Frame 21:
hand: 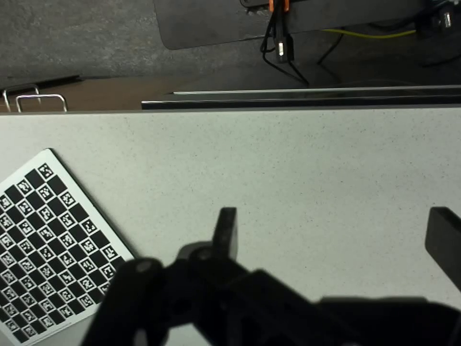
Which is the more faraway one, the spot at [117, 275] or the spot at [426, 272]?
the spot at [426, 272]
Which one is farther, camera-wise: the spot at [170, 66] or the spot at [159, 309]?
the spot at [170, 66]
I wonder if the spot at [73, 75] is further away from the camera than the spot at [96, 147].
yep
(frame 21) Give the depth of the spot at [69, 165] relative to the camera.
63.9 centimeters
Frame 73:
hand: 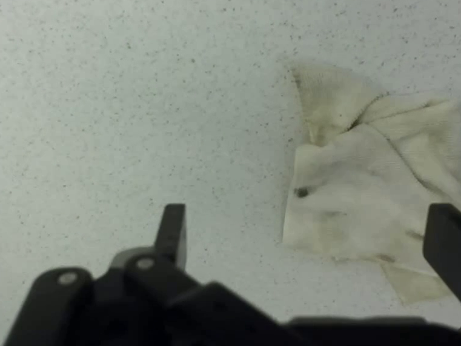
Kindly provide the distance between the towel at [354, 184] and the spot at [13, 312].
38.1 centimeters
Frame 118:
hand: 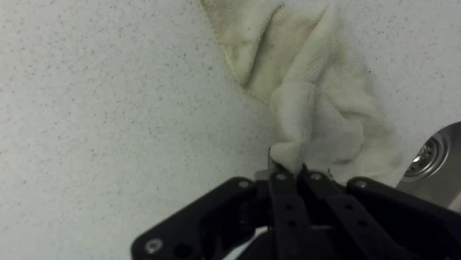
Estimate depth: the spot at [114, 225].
29.6 centimeters
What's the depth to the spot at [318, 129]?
19.1 centimeters
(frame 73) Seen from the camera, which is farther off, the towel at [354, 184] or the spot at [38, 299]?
the towel at [354, 184]
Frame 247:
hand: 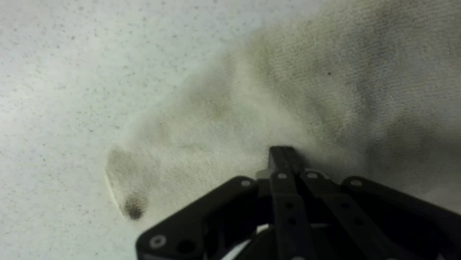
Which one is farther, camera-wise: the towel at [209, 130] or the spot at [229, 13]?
the towel at [209, 130]
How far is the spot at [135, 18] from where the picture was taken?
15.7 centimeters
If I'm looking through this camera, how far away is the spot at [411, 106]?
14.8 centimeters
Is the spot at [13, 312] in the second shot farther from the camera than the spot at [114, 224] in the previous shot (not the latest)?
yep
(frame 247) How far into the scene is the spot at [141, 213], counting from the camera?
20.7 centimeters
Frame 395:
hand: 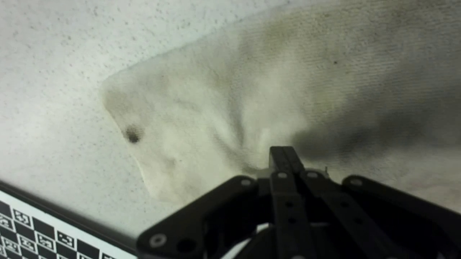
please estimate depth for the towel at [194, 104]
19.7 centimeters
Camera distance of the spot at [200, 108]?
19.8 centimeters
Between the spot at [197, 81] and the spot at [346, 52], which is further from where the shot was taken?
the spot at [197, 81]
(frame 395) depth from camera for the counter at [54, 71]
21.0 centimeters
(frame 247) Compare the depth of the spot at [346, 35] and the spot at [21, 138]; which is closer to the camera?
the spot at [346, 35]
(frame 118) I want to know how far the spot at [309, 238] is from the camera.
8.1 centimeters
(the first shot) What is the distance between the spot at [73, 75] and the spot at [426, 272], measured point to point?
151.6 centimeters
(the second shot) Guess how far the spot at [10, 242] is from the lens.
43.1 centimeters
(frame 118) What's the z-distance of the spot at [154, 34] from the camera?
21.8 centimeters
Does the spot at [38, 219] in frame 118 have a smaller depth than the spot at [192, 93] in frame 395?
nope
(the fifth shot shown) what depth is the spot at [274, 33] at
15.9 centimeters
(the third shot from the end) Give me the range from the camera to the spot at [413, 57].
25.5 centimeters
